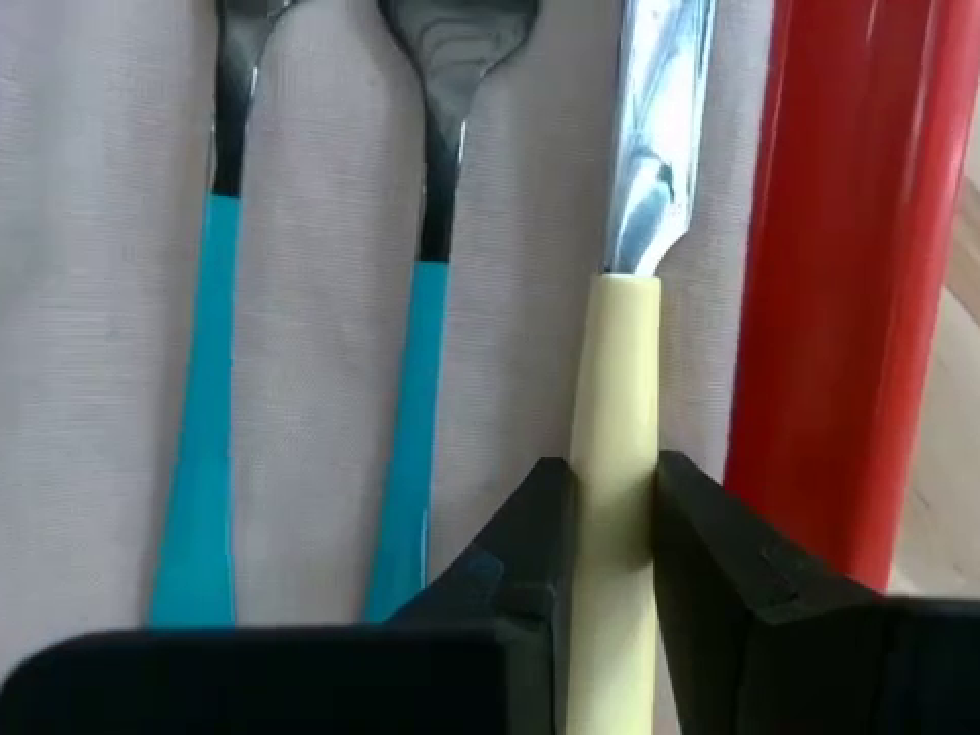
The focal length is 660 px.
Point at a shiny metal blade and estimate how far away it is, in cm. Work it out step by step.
Location: (672, 39)
Edge pixels: (614, 132), (700, 140)
Apparent span = sqrt((700 - 614)^2 + (140 - 132)^2) = 86 px
Actual span ≈ 1.3 cm
Depth = focal length * actual span / apparent span = 660 * 1.3 / 86 = 10.0 cm
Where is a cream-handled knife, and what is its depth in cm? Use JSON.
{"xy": [644, 141], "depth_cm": 9.2}
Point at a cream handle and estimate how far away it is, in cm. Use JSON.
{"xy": [617, 397], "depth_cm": 9.4}
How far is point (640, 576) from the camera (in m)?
0.096
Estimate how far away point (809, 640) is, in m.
0.050
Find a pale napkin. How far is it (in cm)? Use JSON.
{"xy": [60, 82], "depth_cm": 9.0}
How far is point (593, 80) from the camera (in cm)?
9.7
